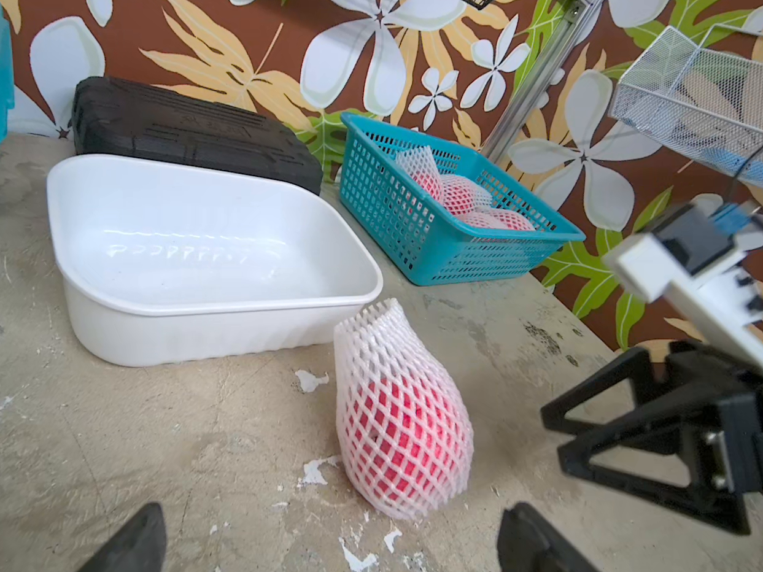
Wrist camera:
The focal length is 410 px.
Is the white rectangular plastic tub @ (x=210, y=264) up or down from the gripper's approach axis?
down

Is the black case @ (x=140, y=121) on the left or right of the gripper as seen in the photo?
left

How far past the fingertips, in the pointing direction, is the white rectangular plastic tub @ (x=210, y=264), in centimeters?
around 28.6 cm

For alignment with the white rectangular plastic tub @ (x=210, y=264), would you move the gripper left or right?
left

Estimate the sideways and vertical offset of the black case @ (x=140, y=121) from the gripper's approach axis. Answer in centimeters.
left: 17.9 cm / up: 5.0 cm

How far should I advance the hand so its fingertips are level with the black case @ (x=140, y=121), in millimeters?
around 341 mm

